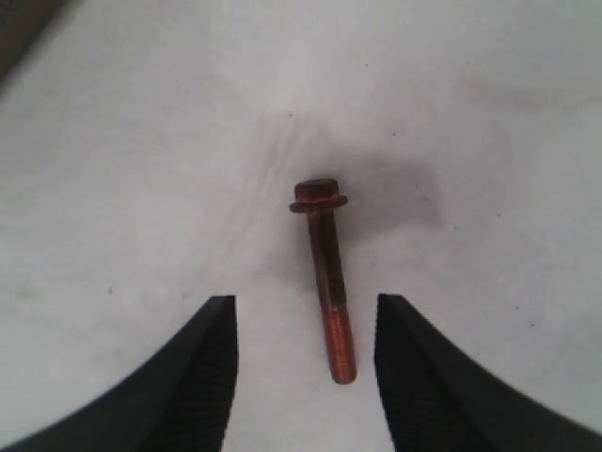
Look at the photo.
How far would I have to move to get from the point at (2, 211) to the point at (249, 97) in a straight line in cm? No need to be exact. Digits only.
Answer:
10
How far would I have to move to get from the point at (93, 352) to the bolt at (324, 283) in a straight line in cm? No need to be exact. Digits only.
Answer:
9
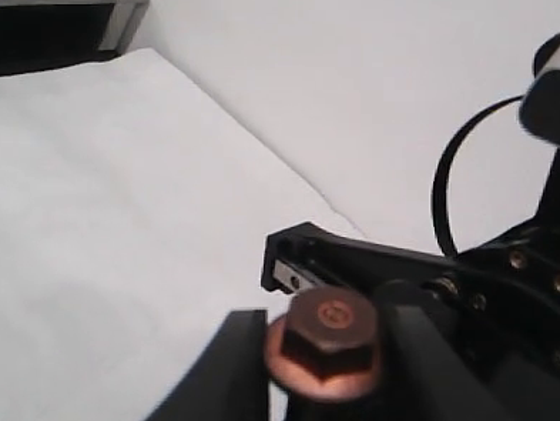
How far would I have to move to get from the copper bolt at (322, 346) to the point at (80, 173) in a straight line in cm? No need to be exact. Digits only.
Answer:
58
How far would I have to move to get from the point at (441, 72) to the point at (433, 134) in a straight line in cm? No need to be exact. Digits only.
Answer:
7
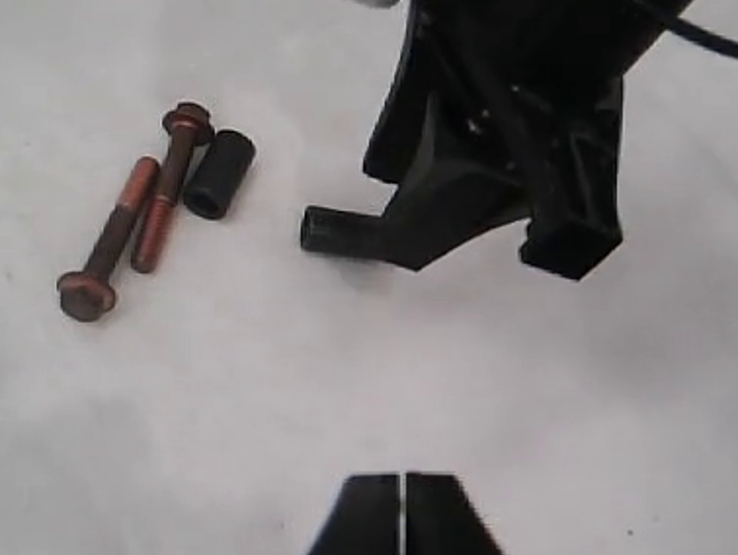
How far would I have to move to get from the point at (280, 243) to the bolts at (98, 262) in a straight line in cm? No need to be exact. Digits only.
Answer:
7
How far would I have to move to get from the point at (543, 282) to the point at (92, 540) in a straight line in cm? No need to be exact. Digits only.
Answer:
21
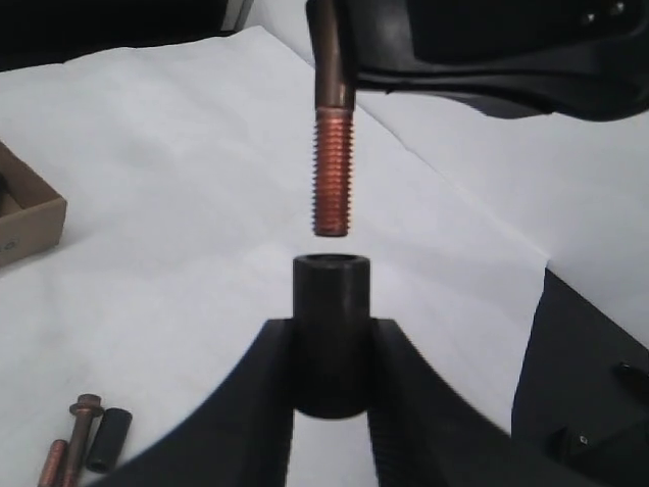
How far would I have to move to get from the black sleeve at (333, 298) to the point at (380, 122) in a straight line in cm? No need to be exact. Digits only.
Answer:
71
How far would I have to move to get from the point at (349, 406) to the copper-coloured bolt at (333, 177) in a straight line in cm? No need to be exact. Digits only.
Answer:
5
